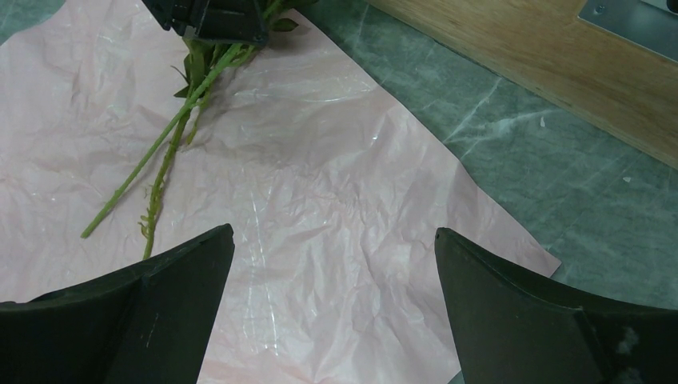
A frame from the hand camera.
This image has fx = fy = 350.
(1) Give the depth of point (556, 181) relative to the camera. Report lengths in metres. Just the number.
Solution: 0.281
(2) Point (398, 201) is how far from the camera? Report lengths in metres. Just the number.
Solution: 0.300
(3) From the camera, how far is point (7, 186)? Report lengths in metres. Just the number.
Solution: 0.371
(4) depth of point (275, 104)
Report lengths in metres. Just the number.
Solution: 0.326
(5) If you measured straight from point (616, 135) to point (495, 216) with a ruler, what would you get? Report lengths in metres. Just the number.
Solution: 0.113
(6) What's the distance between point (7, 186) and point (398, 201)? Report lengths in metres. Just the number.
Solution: 0.417
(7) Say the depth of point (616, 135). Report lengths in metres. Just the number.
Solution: 0.273
